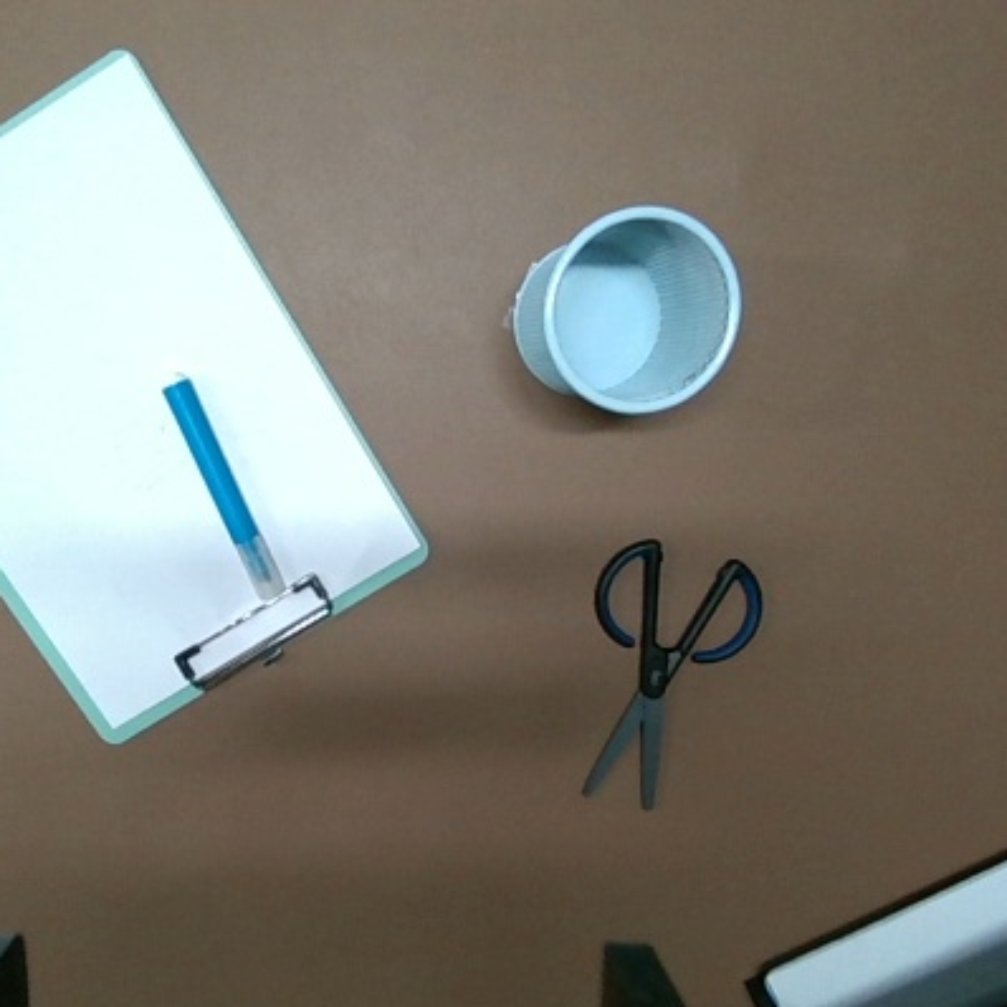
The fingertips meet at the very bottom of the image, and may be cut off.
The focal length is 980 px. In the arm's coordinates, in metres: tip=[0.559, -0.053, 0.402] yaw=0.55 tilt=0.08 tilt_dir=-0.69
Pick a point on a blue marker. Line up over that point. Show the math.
Blue marker: pixel (183, 398)
Spot straight below the gripper: (343, 580)
Offset right in the image ≈ -0.083 m
Offset up in the image ≈ 0.102 m
Image right, in the arm's axes = (cos(yaw), sin(yaw)) = (cos(0.55), sin(0.55)) = (0.853, 0.523)
Image up, in the arm's axes = (-sin(yaw), cos(yaw)) = (-0.523, 0.853)
Move = offset right × image right + offset up × image up = -0.083 × (0.853, 0.523) + 0.102 × (-0.523, 0.853) = (-0.124, 0.044) m
Goal = tip + move = (0.559, -0.053) + (-0.124, 0.044) = (0.435, -0.009) m
Distance to move = √((-0.124)² + 0.044²) = 0.132 m
Already lined up (within 0.02 m)? 0.132 ≥ 0.02, so no
